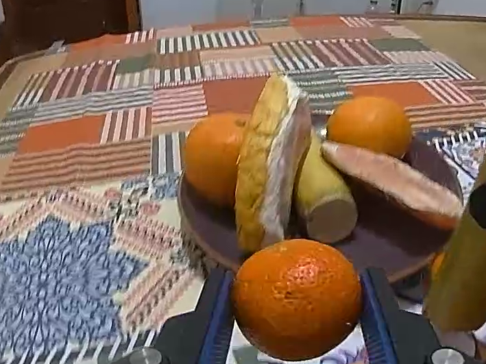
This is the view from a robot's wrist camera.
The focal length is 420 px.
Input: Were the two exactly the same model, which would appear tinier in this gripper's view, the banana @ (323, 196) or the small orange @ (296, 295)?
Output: The banana
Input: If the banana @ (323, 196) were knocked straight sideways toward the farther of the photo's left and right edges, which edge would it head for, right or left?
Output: Left
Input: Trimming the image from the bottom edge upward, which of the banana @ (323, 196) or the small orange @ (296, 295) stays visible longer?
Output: The banana
